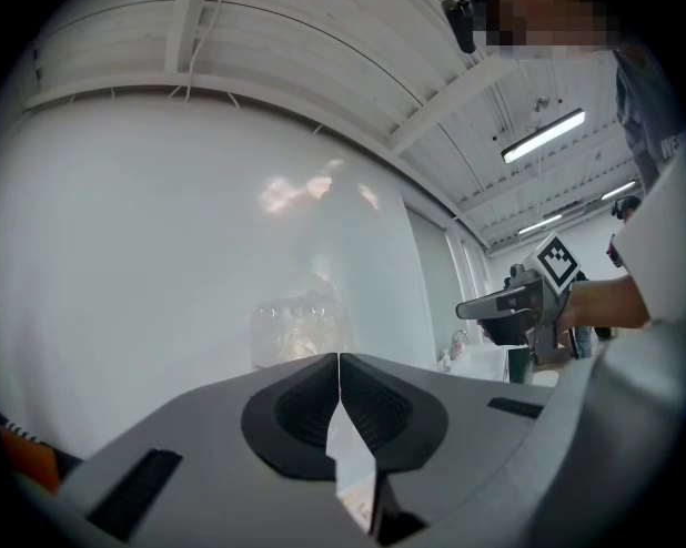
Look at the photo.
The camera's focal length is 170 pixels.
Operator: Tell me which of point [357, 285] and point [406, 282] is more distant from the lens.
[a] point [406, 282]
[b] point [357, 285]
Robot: [a] point [406, 282]
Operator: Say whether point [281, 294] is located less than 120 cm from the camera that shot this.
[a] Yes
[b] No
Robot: [a] Yes
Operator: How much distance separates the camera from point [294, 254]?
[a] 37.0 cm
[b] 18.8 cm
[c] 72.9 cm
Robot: [c] 72.9 cm
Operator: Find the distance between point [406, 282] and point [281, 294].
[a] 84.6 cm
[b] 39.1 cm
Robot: [a] 84.6 cm
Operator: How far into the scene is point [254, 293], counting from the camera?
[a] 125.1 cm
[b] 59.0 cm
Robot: [b] 59.0 cm
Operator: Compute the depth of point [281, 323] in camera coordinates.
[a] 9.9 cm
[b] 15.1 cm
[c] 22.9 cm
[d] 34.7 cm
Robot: [d] 34.7 cm
